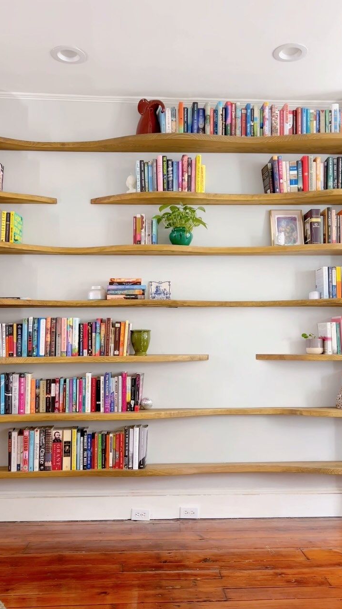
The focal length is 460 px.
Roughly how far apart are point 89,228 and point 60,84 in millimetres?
920

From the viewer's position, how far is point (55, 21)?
2.34 m

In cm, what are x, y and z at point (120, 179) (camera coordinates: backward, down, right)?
(-309, -84, -34)

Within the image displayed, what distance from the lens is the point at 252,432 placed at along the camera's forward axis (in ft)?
9.91

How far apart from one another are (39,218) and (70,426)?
137 centimetres

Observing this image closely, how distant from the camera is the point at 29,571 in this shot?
88.3 inches

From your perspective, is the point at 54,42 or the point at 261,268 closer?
the point at 54,42

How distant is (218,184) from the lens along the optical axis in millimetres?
3121

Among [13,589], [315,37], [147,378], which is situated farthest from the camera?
[147,378]

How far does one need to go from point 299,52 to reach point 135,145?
1.09 meters

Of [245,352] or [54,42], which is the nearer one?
[54,42]

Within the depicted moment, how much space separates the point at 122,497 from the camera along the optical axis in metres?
2.91

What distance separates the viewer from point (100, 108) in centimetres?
311

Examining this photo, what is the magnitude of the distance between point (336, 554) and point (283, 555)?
0.28 m

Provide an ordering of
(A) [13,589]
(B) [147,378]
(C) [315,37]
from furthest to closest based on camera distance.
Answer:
(B) [147,378] → (C) [315,37] → (A) [13,589]

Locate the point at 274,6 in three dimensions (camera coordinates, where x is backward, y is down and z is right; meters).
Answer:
(-2.23, -1.44, 0.50)

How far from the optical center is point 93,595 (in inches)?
80.4

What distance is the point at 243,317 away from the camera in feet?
10.1

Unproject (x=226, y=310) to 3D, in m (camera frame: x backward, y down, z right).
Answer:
(-3.06, 0.04, 0.37)

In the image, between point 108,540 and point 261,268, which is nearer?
point 108,540

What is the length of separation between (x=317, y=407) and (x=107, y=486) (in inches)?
57.4

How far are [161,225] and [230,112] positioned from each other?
859mm

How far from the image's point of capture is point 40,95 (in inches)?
120
